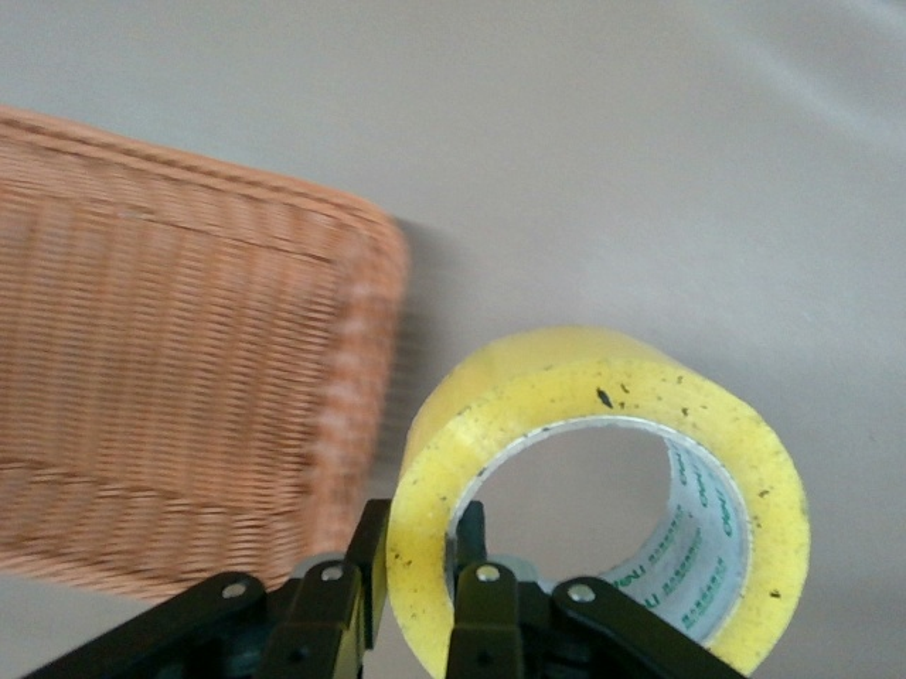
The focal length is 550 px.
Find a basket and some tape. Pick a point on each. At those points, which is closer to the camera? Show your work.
Basket: pixel (200, 307), depth: about 33.9 cm
Tape: pixel (722, 566), depth: about 14.8 cm
Compare the depths: 14.8 < 33.9
Closer: tape
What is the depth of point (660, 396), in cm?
12.6
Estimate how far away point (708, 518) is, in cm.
16.1
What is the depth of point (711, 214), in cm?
35.3
